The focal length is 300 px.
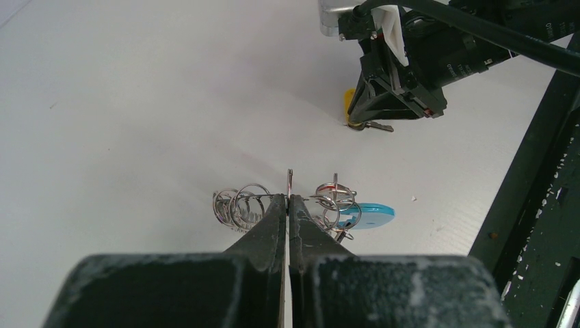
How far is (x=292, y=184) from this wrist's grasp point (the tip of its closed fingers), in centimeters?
17.9

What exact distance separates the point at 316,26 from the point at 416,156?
21.6 centimetres

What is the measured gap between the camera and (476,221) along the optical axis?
30.3 cm

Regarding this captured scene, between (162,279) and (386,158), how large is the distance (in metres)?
0.32

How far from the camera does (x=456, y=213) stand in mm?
307

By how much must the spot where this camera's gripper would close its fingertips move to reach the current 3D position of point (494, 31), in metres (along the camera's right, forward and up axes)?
(0.117, 0.016, 0.094)

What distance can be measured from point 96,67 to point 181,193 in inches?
8.95

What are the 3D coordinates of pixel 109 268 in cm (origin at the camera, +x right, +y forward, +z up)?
(-2.1, 3.3, -1.2)

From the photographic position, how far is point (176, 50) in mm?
400

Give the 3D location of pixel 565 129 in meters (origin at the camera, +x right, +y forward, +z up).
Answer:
(0.308, 0.330, 0.042)

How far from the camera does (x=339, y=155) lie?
1.100ft

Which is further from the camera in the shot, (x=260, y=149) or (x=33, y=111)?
(x=33, y=111)

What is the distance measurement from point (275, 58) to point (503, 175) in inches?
11.80

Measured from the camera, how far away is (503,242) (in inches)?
11.83

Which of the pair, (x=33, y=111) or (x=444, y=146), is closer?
(x=444, y=146)

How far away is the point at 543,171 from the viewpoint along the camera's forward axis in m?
0.32

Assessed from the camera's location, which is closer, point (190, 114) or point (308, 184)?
point (308, 184)

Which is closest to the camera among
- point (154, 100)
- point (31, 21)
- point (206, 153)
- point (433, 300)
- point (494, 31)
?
point (433, 300)

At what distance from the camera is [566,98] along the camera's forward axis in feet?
1.12

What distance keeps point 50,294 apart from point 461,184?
45.5cm

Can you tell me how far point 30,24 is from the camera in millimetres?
432

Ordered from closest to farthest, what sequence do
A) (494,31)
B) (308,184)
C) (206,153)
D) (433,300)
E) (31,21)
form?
(433,300) < (494,31) < (308,184) < (206,153) < (31,21)

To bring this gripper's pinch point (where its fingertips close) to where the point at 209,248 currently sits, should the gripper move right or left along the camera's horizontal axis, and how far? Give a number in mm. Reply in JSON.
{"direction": "left", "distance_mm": 86}

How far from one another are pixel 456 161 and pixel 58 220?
456 mm

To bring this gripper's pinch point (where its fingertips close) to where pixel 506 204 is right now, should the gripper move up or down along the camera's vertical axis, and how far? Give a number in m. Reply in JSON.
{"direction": "down", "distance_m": 0.023}

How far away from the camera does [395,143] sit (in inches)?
13.20

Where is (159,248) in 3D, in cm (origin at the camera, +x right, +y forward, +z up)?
(-14.5, 31.8, -8.9)
